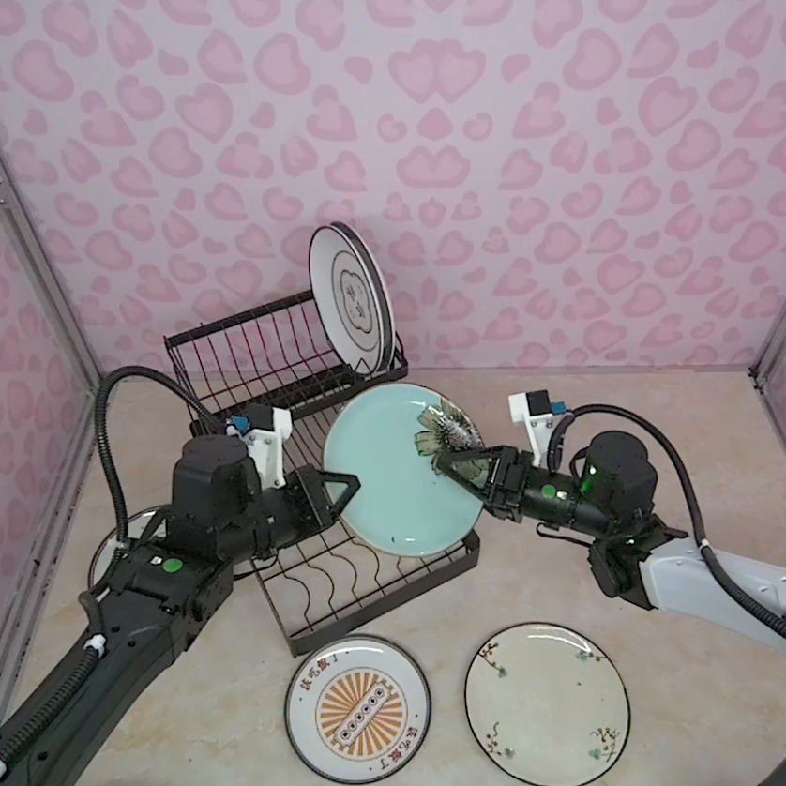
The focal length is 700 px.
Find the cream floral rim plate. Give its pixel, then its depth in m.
(547, 705), 0.861 m
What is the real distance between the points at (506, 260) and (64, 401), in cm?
77.4
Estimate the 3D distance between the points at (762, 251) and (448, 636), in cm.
75.7
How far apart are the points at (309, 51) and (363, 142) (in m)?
0.13
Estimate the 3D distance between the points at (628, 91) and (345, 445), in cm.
59.2
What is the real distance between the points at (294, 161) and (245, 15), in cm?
18.7
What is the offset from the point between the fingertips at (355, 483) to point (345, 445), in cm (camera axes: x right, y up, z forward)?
-1.0, 4.3, -0.3
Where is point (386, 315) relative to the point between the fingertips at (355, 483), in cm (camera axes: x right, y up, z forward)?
3.5, 19.6, 5.3
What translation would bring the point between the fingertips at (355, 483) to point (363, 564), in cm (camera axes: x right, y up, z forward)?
0.1, -12.8, 20.7
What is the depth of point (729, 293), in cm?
114.4
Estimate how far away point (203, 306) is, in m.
1.15
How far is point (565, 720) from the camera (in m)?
0.85
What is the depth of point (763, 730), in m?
0.85
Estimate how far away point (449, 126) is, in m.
0.94
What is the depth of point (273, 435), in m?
0.72
